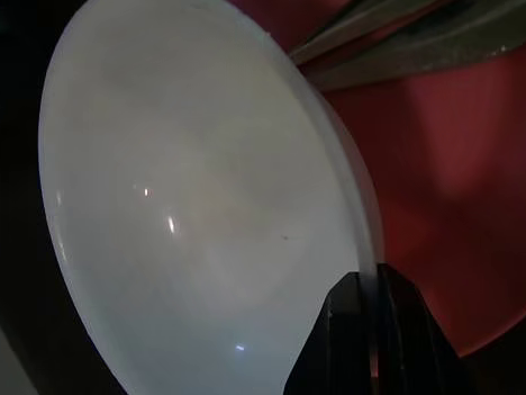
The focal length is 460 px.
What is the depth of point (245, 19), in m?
0.09
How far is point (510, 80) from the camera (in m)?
0.13
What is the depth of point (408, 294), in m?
0.09
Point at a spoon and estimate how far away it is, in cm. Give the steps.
Position in the image: (461, 42)
Edge pixels: (424, 15), (446, 69)
Apparent size = √((446 - 424)² + (69 - 15)²) = 58 px
Actual size ≈ 1.7 cm
Depth = focal length × actual size / apparent size = 460 × 1.7 / 58 = 13.5 cm
